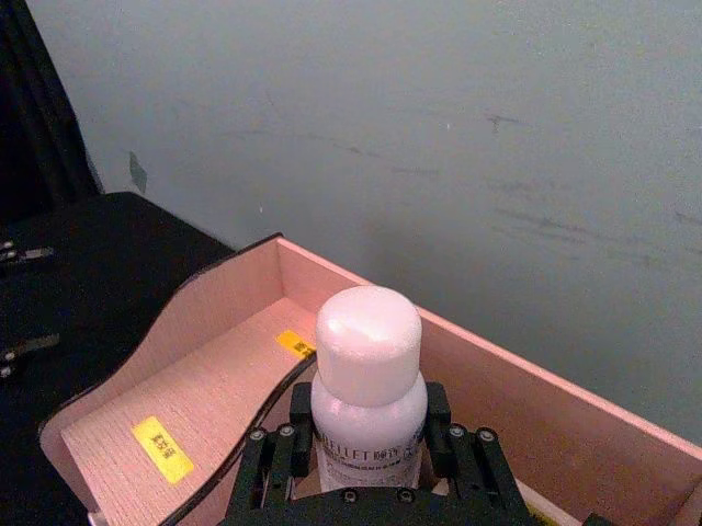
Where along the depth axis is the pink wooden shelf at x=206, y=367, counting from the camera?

~28.9 cm

